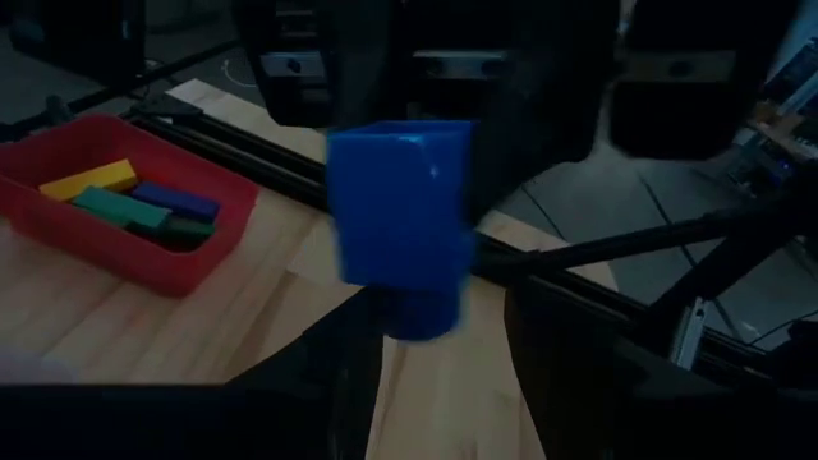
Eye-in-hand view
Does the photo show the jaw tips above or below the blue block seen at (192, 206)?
below
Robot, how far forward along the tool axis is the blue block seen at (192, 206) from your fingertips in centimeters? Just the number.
30.1
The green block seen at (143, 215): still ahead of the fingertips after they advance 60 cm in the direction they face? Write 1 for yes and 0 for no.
0
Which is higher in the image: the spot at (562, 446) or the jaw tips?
the jaw tips
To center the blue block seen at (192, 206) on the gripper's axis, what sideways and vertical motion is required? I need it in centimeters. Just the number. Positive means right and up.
[-23.2, -6.0]
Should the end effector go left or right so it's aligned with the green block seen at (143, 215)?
left
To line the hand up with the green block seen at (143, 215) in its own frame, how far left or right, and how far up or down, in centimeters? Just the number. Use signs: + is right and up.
[-25.8, -5.7]
